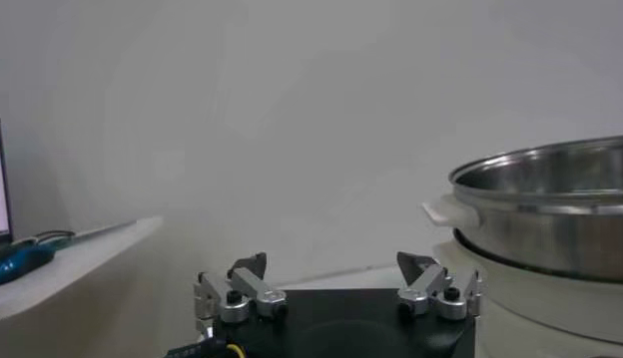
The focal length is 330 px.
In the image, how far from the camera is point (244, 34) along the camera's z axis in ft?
2.162

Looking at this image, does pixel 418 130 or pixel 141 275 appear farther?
pixel 141 275

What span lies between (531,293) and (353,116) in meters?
0.455

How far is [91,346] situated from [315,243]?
1.977ft

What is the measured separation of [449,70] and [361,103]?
0.181 m

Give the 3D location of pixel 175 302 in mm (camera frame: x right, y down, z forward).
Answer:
(-316, 287, 756)

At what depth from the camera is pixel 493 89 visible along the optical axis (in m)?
0.642

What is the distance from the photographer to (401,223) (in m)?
0.696

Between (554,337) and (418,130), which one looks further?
(418,130)

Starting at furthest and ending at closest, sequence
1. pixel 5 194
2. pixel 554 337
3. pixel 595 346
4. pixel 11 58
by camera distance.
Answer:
pixel 11 58
pixel 5 194
pixel 554 337
pixel 595 346

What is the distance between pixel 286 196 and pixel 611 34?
0.690 m

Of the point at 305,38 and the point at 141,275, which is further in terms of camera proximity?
the point at 141,275

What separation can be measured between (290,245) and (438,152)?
1.211 ft

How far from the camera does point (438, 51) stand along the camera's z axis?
0.640 meters

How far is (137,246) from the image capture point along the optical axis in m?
0.741

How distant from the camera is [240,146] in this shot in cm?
69.3

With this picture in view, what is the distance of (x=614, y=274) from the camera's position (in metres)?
0.248

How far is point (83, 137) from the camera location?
2.337ft

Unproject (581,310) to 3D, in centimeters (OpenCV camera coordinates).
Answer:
(22.2, 10.8, 26.6)

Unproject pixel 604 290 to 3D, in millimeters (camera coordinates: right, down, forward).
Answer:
(228, 87, 252)

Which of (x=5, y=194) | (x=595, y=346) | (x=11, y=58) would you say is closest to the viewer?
(x=595, y=346)

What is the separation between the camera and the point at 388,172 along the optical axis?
0.681 meters

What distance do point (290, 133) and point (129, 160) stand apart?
357 millimetres
